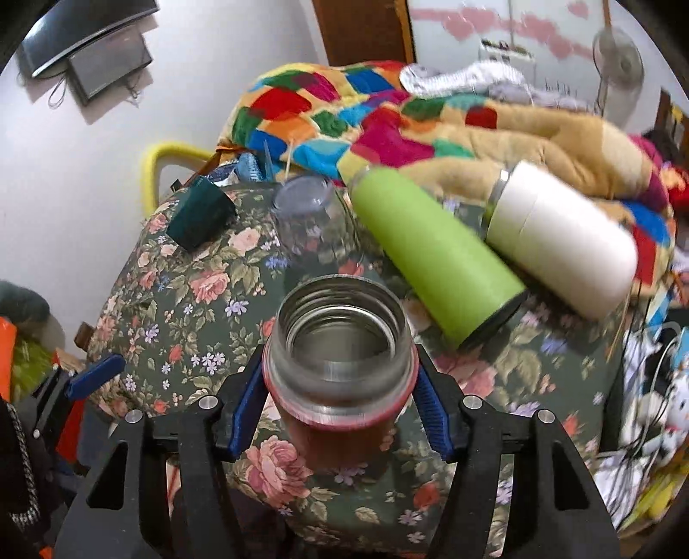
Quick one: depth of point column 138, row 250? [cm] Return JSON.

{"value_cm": 46.1}

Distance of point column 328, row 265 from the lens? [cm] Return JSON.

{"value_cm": 23.3}

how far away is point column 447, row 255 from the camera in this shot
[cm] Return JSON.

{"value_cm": 16.4}

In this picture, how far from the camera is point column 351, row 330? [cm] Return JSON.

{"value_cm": 10.4}

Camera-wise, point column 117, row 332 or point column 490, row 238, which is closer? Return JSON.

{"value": "point column 490, row 238"}

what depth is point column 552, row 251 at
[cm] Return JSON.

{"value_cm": 14.7}

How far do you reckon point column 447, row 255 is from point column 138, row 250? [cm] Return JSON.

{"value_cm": 58.9}

